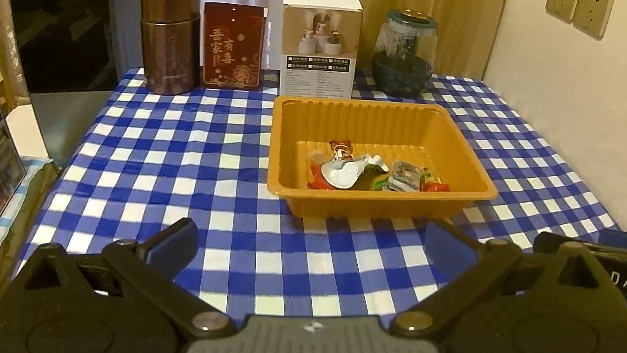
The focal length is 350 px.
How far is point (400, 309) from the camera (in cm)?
31.5
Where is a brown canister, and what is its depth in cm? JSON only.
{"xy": [170, 6], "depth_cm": 53.4}
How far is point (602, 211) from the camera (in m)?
0.442
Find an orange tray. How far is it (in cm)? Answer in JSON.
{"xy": [421, 134], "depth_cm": 54.9}
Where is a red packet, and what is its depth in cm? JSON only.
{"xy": [232, 27], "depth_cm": 58.0}
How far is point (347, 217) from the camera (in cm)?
41.5
